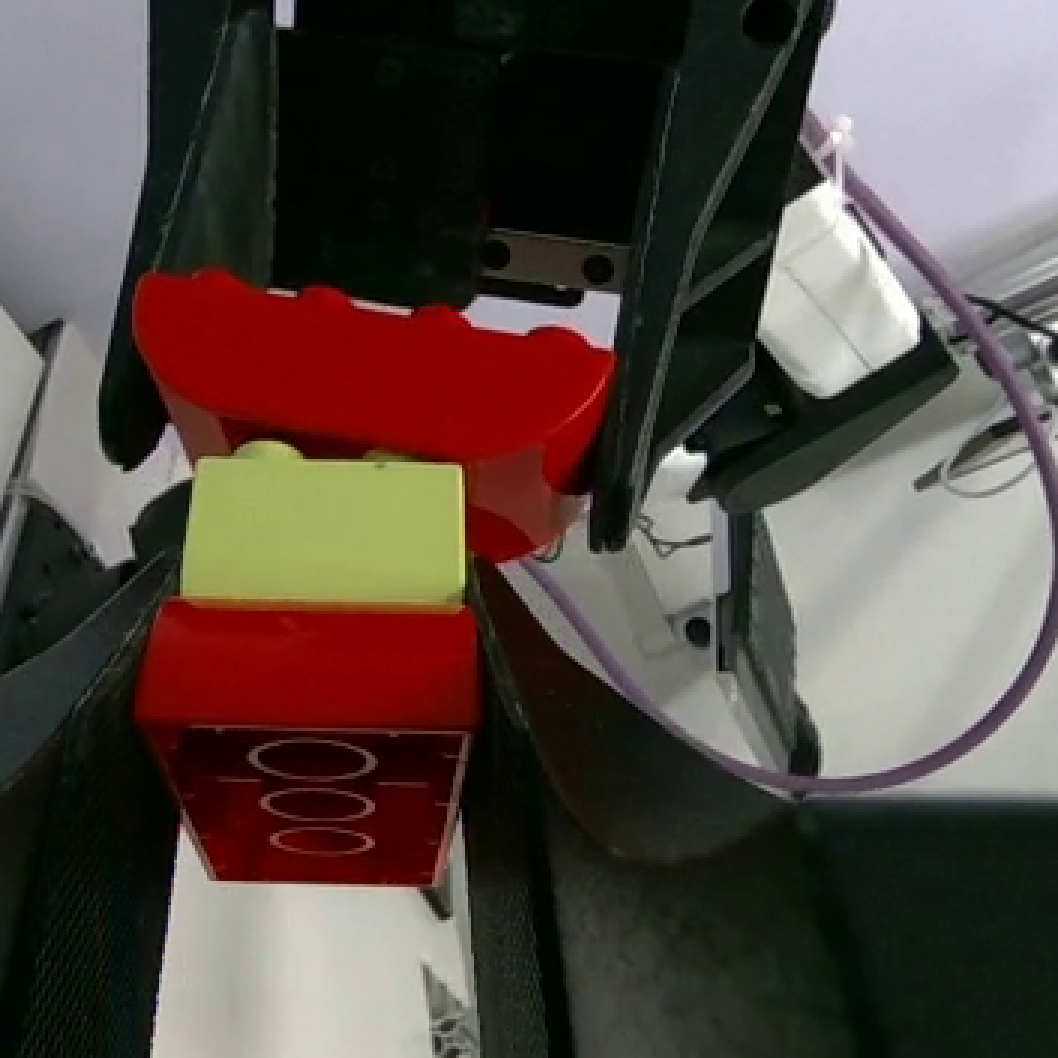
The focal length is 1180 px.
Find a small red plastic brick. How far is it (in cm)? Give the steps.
Location: (325, 373)
Edges: (157, 378), (588, 455)
Apparent span = √((588 − 157)² + (455 − 378)²) = 438 px
Actual span ≈ 5.5 cm
Distance from the camera = focal length × actual span ÷ apparent span = 1180 × 5.5 ÷ 438 = 14.8 cm
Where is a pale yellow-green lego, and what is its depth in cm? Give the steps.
Location: (292, 529)
Edges: (189, 520), (461, 530)
Apparent span = √((461 − 189)² + (530 − 520)²) = 272 px
Actual span ≈ 3.1 cm
Distance from the camera = focal length × actual span ÷ apparent span = 1180 × 3.1 ÷ 272 = 13.4 cm
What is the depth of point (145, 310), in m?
0.153
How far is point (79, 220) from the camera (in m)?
0.754
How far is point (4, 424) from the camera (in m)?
0.671
